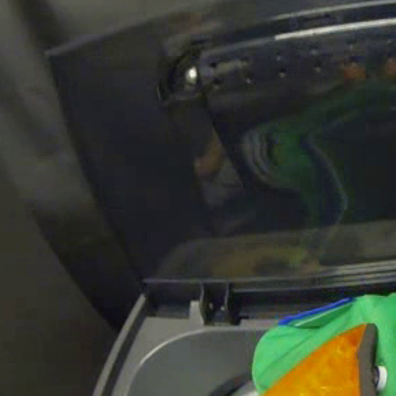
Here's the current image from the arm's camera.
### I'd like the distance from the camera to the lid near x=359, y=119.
It's 22.8 cm away.

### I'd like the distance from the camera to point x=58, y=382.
It's 34.1 cm away.

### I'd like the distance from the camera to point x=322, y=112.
It's 23.4 cm away.

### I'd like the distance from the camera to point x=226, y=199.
It's 29.1 cm away.

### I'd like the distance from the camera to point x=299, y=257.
It's 29.5 cm away.

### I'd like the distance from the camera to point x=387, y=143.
It's 22.9 cm away.

